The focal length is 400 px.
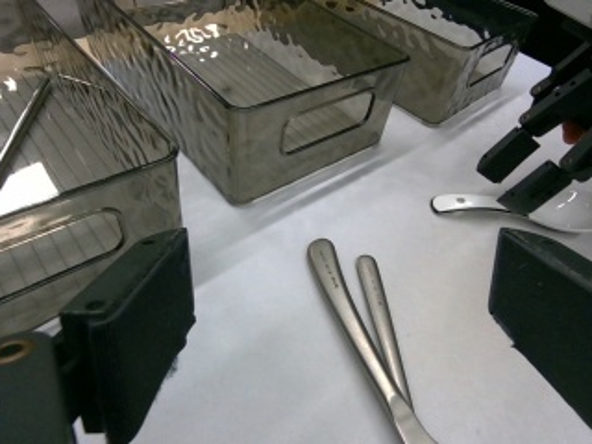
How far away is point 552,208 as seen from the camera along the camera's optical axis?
0.981 feet

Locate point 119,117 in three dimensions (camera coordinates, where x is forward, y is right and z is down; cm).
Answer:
(23.7, -10.3, -6.1)

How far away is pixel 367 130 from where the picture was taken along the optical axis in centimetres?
31.3

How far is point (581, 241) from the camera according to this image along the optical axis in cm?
29.1

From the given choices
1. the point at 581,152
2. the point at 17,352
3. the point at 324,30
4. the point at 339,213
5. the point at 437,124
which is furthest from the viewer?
the point at 437,124

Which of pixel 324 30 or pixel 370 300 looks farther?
pixel 324 30

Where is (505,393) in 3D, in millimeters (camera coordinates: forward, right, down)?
(207, 111, 91)

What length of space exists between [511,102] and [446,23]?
0.403 ft

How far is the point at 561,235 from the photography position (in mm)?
293

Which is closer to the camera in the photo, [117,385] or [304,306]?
[117,385]

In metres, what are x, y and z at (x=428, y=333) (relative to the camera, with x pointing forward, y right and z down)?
(0.226, 0.075, 0.064)

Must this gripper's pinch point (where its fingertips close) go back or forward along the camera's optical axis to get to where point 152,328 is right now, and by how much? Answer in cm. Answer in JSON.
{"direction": "back", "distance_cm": 3.7}

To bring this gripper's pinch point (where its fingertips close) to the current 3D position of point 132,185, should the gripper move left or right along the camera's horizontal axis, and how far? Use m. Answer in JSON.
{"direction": "left", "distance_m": 0.086}

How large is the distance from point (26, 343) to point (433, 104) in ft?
1.184

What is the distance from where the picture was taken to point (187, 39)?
42.5cm

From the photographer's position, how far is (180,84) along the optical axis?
0.844 feet

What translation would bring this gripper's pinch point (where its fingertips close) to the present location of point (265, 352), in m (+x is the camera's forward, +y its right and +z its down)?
(0.095, -0.029, 0.060)

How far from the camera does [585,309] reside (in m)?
0.069

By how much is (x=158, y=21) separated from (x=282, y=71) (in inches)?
5.36

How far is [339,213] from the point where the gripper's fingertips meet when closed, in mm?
170

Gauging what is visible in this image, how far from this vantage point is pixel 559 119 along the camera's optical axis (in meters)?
0.266

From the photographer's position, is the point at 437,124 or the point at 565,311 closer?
the point at 565,311

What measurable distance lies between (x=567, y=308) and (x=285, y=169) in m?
0.217

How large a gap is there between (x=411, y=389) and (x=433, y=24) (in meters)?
0.432

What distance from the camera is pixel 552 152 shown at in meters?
0.367

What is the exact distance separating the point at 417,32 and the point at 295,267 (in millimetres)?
233

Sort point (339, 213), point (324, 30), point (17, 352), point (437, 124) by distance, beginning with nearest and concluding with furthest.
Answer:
point (17, 352), point (339, 213), point (324, 30), point (437, 124)
